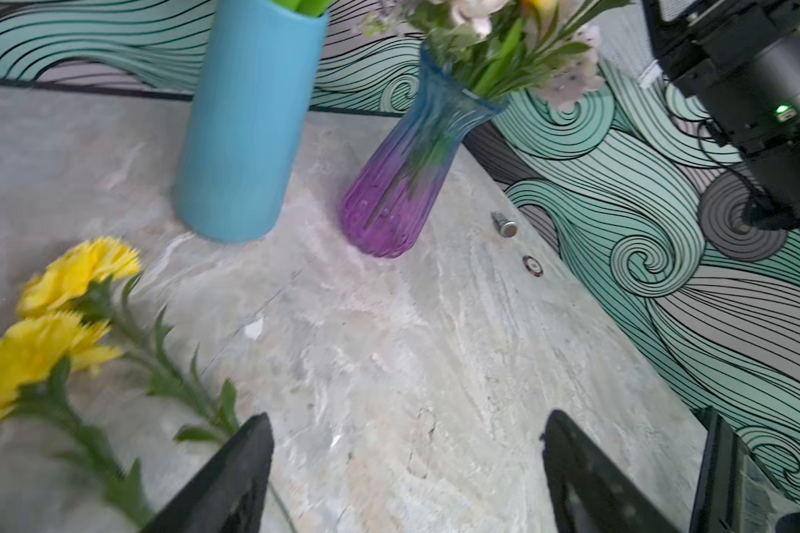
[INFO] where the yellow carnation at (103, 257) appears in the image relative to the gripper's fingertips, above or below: above
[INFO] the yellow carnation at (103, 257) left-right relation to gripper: left
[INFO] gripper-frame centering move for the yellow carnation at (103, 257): left: 217mm / down: 49mm
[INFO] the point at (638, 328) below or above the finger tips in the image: above
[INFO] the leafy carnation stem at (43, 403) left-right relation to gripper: left
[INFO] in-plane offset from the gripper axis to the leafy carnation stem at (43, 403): left: 213mm / down: 95mm
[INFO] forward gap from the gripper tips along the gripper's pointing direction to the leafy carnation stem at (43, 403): 79mm
